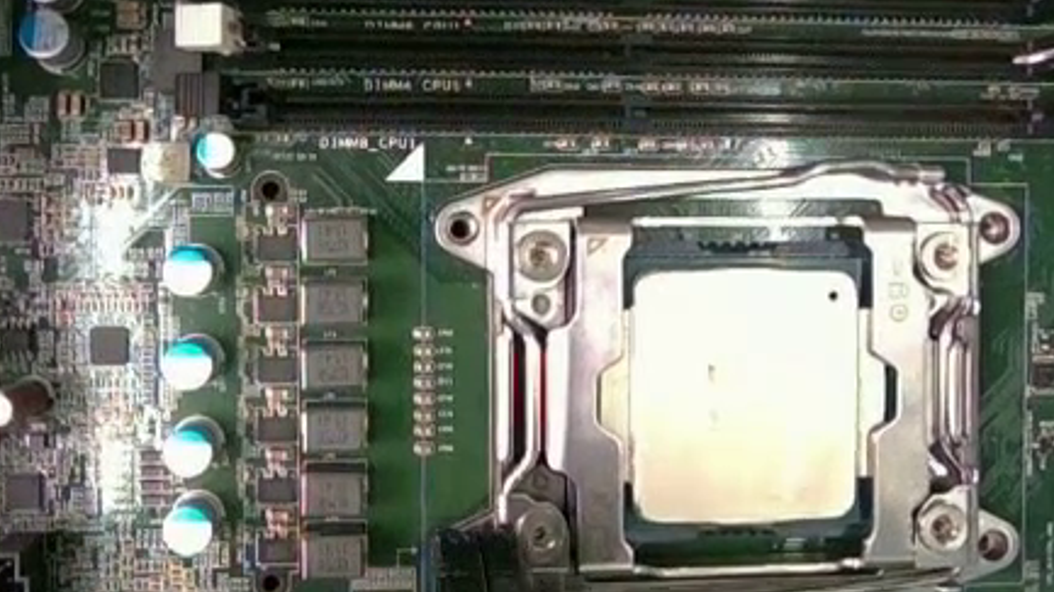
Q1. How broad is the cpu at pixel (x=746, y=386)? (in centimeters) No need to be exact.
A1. My estimate is 4 cm.

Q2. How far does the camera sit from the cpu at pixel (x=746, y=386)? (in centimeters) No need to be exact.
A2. Estimated at 16 cm.

